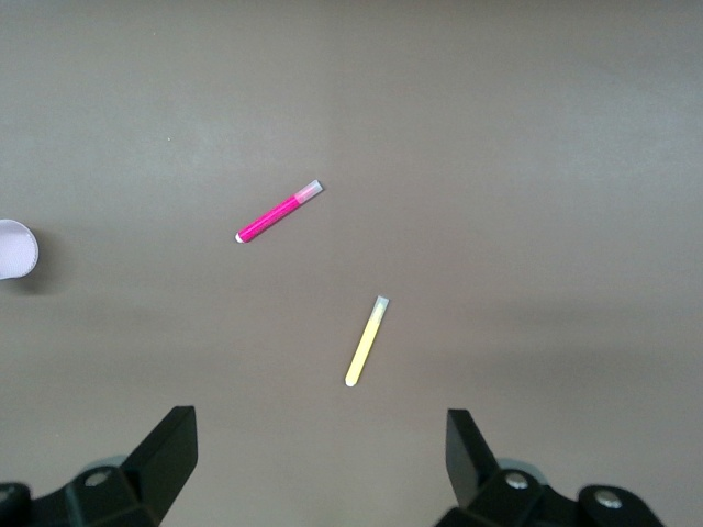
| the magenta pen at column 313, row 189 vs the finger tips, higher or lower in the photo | higher |
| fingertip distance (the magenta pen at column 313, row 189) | 430 millimetres |
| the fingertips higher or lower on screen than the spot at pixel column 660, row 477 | higher |
